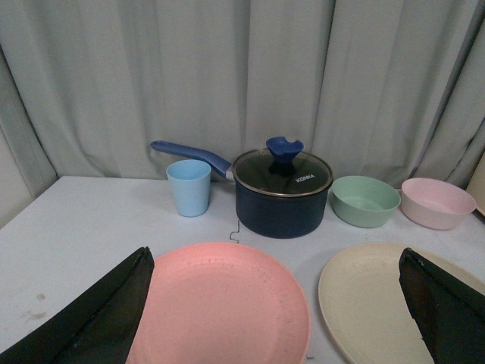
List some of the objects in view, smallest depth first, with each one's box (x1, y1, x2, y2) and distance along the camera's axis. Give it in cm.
pink plate: [127, 243, 310, 364]; 38.9 cm
light blue cup: [166, 159, 211, 217]; 49.5 cm
gray curtain: [0, 0, 485, 187]; 52.8 cm
dark blue saucepan: [151, 136, 333, 238]; 54.5 cm
green bowl: [330, 176, 401, 228]; 60.2 cm
pink bowl: [401, 178, 476, 230]; 60.3 cm

